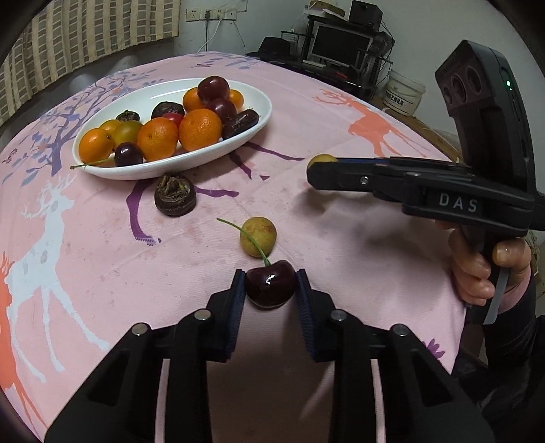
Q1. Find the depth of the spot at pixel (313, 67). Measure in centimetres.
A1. 89.9

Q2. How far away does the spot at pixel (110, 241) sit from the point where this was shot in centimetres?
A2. 13.0

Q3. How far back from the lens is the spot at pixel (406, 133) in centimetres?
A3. 31.3

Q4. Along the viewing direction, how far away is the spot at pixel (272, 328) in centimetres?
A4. 11.1

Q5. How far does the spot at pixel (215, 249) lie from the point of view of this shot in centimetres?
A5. 13.9

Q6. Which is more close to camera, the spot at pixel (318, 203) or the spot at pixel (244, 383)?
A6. spot at pixel (244, 383)

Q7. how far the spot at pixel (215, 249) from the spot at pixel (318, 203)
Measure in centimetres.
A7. 9.4

